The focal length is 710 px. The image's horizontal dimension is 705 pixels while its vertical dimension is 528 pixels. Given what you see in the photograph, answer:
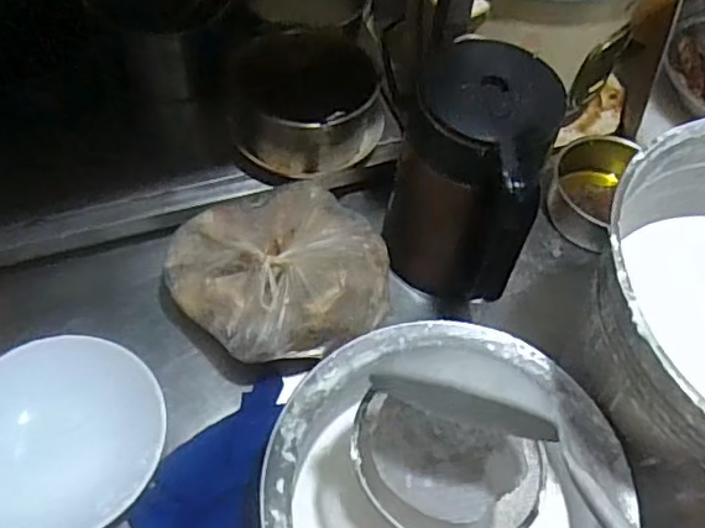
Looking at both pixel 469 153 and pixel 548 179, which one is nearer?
pixel 469 153

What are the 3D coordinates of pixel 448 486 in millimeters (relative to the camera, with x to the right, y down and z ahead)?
(68, 157, 498)

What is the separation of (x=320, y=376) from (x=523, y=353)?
0.169m

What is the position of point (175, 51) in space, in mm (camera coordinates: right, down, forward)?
(-212, -255, 845)

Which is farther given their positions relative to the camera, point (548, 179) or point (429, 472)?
point (548, 179)

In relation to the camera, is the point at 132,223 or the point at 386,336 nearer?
the point at 386,336

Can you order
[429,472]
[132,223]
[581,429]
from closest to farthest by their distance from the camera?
[429,472]
[581,429]
[132,223]

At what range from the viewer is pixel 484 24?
766 millimetres

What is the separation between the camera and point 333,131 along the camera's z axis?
0.773 meters

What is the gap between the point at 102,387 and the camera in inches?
24.84

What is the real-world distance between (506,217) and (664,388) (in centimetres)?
20.5

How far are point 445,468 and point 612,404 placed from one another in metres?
0.140

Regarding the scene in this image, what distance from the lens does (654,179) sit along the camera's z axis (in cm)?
57.5

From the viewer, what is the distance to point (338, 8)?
3.070ft

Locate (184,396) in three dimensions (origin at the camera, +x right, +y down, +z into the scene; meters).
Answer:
(-0.165, 0.130, 0.695)

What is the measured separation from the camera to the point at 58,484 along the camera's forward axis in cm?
59.4

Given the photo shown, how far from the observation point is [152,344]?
28.52 inches

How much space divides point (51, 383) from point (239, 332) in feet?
0.564

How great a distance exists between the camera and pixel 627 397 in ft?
1.685

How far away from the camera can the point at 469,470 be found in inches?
20.05

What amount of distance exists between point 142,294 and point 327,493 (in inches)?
11.90

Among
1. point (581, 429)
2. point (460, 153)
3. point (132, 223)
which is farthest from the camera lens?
point (132, 223)

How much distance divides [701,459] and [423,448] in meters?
0.187
